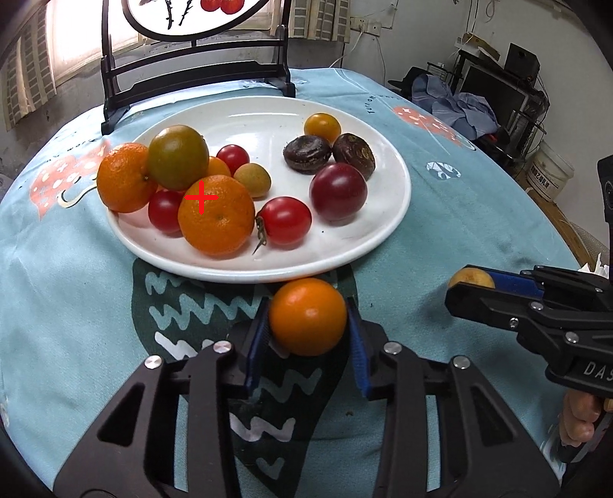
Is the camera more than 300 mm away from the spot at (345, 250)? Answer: No
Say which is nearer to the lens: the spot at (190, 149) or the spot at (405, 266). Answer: That's the spot at (190, 149).
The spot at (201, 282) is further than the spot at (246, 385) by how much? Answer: Just about 62 mm.
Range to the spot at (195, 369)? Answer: About 64 mm from the camera.
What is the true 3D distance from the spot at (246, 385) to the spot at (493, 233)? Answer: approx 251 mm
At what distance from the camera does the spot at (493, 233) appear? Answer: I'd say 187 mm.
